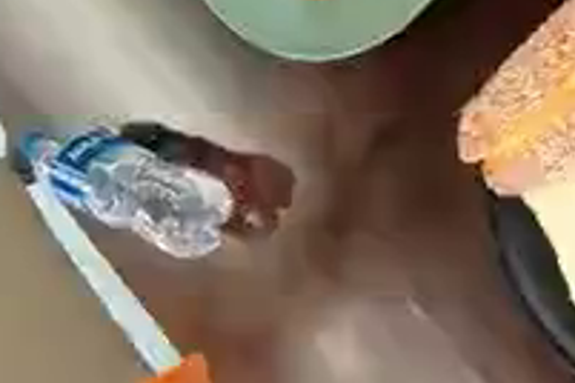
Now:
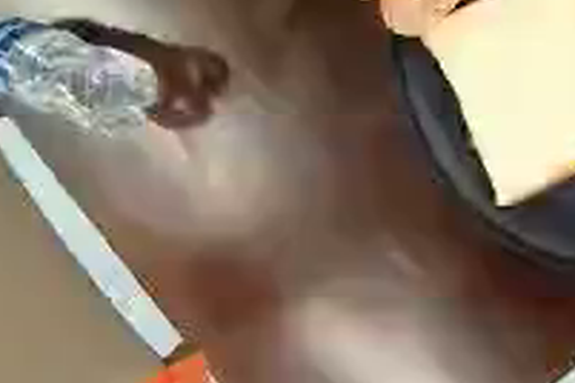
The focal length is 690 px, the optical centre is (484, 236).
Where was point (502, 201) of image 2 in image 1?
out of view
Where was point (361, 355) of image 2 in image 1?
out of view
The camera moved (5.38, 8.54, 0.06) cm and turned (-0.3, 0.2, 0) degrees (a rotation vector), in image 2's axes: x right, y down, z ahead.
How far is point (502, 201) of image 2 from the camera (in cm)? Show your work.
In image 1: out of view, so can't triangulate
Estimated depth ~ 39.2 cm
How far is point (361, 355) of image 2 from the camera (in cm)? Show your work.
In image 1: out of view, so can't triangulate
Estimated depth ~ 49.5 cm
